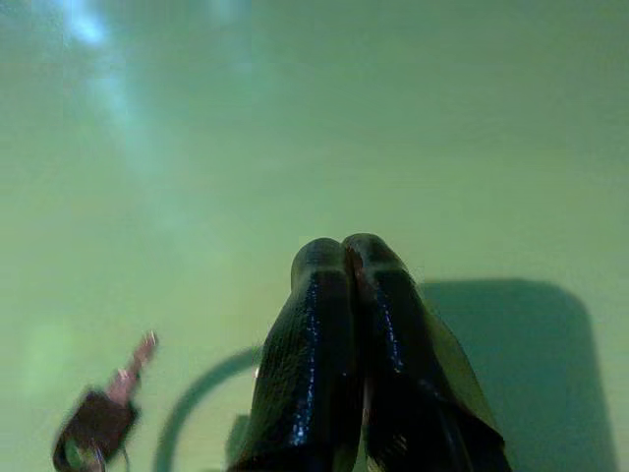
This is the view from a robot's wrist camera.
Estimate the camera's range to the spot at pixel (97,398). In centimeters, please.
10.5 centimeters
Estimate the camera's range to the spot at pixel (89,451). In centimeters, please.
9.8 centimeters
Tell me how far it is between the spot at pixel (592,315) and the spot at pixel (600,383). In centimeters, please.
1.7 centimeters
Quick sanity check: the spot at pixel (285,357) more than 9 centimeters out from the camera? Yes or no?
no
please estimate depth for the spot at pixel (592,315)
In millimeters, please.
100 millimeters
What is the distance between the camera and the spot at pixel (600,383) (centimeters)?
9.3 centimeters
